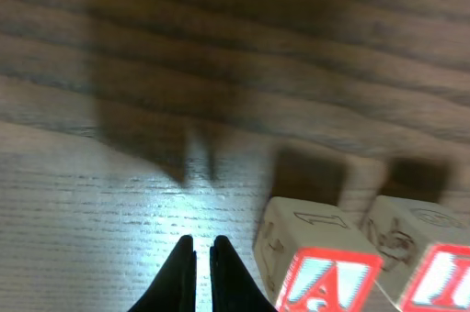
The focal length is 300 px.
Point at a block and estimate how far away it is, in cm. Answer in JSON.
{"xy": [318, 260], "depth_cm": 9.1}
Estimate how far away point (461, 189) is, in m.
0.122
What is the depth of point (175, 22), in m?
0.092
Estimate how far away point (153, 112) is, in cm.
10.1
